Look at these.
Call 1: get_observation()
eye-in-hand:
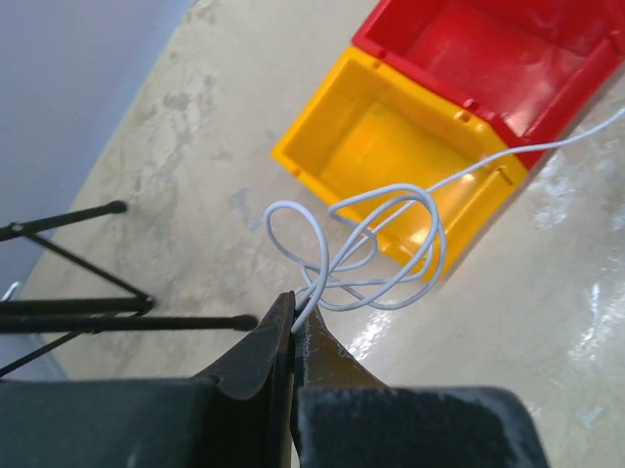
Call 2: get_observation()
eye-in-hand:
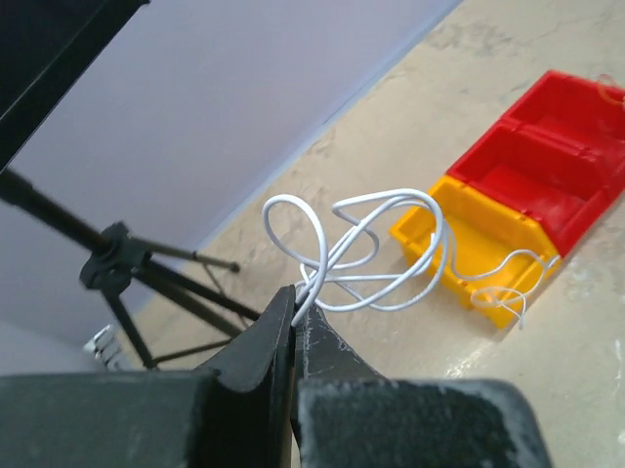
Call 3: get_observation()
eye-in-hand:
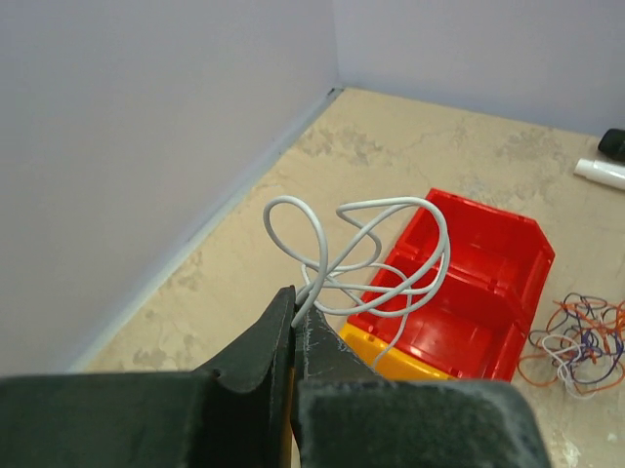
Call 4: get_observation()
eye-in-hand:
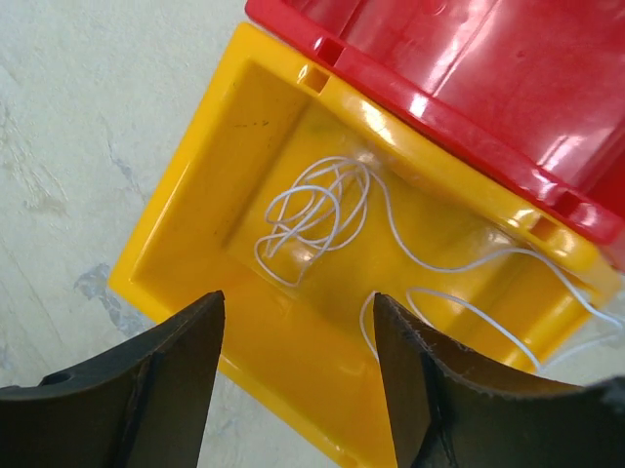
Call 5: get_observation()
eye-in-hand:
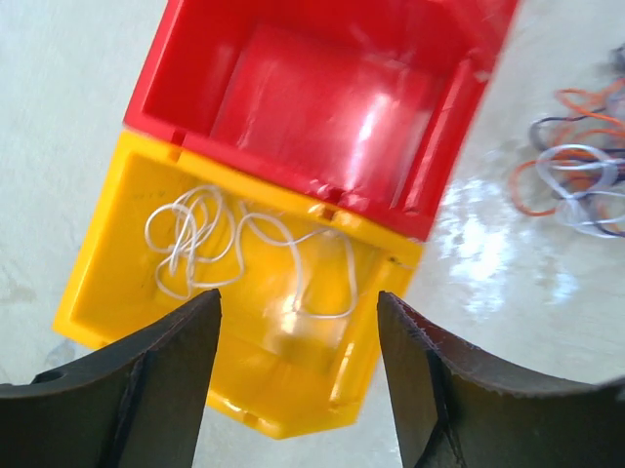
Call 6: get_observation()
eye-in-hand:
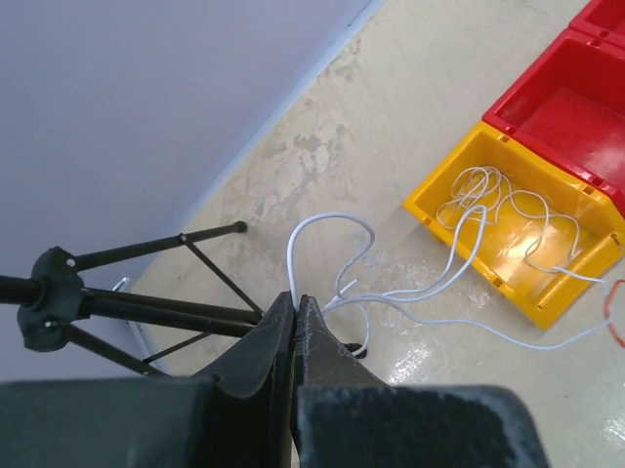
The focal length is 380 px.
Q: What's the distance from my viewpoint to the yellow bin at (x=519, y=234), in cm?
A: 41.7cm.
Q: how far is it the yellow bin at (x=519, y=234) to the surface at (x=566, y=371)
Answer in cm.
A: Roughly 14.5cm in a straight line.
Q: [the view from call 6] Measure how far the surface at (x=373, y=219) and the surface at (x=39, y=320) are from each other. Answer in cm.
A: Just about 36.5cm.
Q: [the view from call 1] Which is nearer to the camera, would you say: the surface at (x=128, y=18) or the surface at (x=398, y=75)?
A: The surface at (x=398, y=75) is nearer the lens.
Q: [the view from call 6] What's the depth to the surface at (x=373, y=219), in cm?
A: I'd estimate 49.8cm.
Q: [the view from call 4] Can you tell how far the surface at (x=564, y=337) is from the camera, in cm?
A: That's 15.5cm.
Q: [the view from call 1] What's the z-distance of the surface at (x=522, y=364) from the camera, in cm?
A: Depth: 31.5cm.
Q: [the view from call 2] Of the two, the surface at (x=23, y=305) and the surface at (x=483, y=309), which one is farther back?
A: It would be the surface at (x=23, y=305).
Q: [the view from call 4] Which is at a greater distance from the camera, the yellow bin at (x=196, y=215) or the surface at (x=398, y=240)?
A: The surface at (x=398, y=240) is further away.
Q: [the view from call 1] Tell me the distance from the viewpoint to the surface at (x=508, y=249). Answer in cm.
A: Its depth is about 33.0cm.
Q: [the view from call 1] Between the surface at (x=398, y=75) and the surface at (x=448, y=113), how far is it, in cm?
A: I get 5.4cm.
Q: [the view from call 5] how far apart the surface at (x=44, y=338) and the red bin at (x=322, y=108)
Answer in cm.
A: It comes to 27.9cm.
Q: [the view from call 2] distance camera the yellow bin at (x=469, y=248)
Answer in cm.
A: Looks like 54.3cm.
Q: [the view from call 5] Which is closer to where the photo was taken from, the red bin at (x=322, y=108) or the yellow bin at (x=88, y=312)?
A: It's the yellow bin.
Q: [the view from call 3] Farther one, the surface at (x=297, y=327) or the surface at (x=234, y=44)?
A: The surface at (x=234, y=44) is further.
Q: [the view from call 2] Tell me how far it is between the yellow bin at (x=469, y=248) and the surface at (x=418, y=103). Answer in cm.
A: Roughly 33.3cm in a straight line.
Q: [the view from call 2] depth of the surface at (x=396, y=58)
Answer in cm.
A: Estimated at 82.2cm.
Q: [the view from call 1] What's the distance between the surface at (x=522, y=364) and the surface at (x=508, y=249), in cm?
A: Close to 9.6cm.
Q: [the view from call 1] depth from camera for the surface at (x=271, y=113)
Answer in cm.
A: 44.2cm from the camera.
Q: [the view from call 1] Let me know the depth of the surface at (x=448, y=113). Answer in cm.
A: 28.6cm, roughly.
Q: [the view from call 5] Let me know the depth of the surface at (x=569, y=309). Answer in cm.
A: The depth is 24.5cm.
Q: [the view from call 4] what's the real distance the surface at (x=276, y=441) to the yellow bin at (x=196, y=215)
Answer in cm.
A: ~16.3cm
